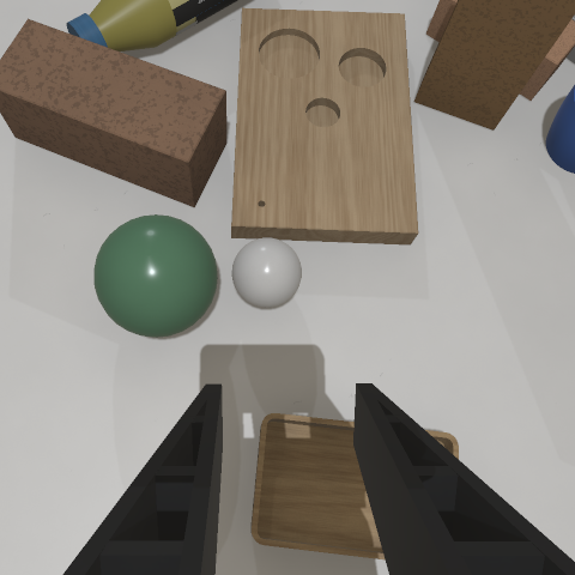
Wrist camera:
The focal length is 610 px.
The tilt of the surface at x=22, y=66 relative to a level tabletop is 0°.
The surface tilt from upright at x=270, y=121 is 90°.
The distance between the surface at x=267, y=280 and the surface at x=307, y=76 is 15.2 cm.
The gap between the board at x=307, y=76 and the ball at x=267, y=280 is 1.0 cm.
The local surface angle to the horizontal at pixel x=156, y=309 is 51°.
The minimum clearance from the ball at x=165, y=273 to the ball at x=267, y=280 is 1.0 cm.
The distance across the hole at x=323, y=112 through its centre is 2.2 cm.
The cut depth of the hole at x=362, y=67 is 0.8 cm.
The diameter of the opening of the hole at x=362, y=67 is 3.1 cm.
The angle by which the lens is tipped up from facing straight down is 20°.
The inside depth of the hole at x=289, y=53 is 0.6 cm.
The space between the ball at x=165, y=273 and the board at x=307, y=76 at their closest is 2.4 cm.
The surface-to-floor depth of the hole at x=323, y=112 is 0.8 cm.
